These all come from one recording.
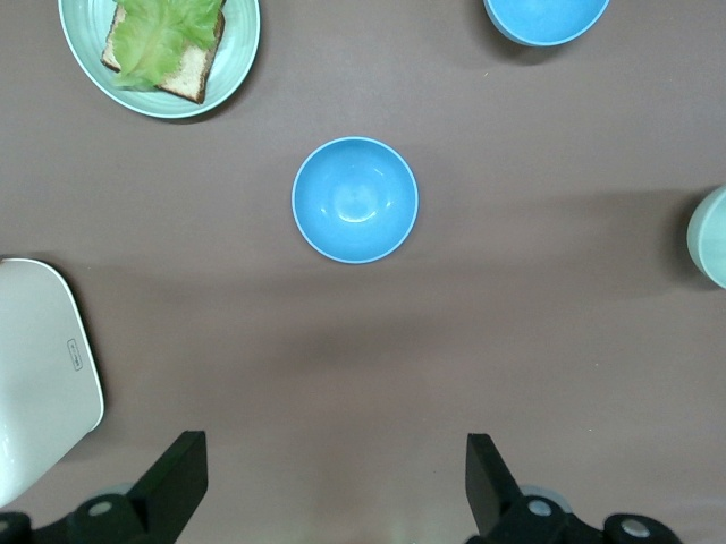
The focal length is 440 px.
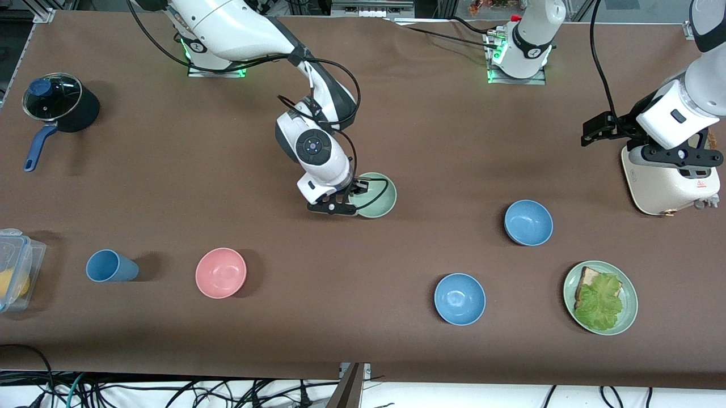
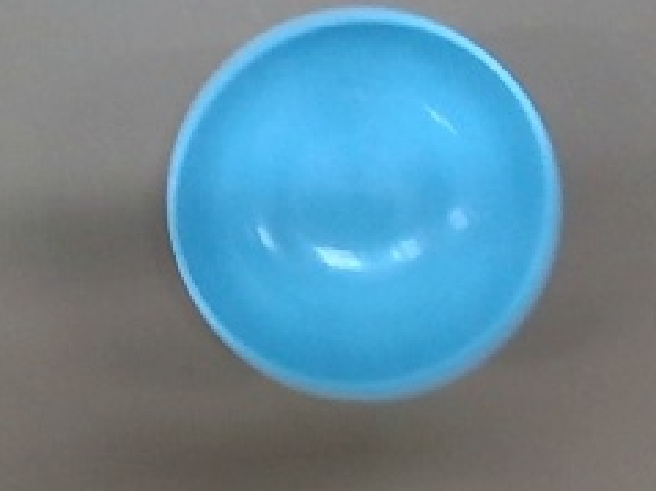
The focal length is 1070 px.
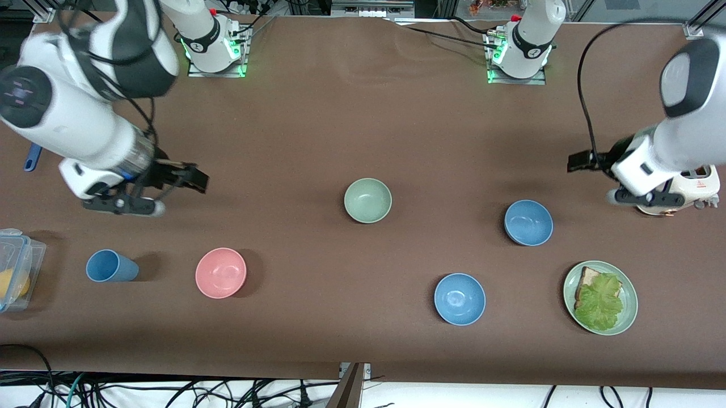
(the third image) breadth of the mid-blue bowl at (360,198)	0.136 meters
